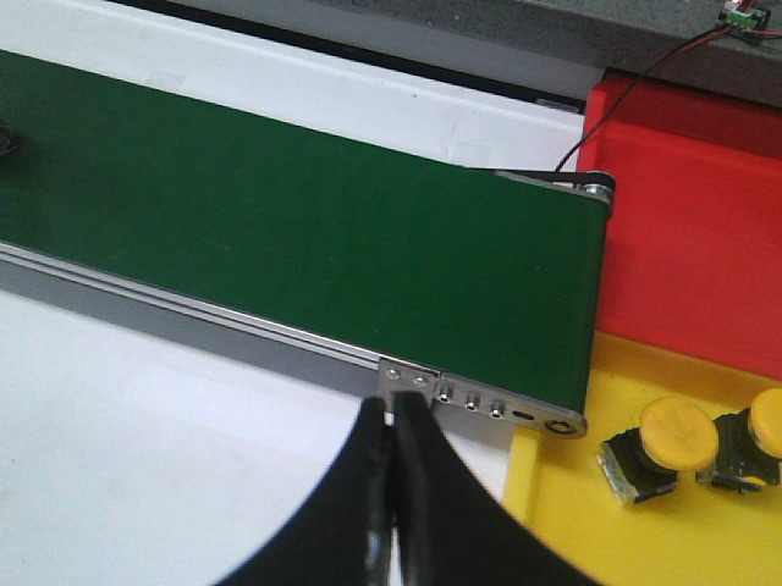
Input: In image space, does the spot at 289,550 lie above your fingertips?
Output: No.
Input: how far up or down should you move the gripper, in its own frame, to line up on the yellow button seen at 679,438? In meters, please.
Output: You'd move 0.110 m down.
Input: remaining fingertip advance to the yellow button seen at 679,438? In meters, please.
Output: About 0.158 m along the axis.
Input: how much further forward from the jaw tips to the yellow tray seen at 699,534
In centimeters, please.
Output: About 17.8 cm, forward only.
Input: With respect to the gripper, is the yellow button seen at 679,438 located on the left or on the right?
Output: Hmm, right.
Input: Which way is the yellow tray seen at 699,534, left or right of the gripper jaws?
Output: Right, no doubt.
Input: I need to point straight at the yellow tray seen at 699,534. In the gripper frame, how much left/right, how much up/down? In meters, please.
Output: The gripper should go 0.175 m right and 0.188 m down.
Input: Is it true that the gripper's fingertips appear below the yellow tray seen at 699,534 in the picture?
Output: No.
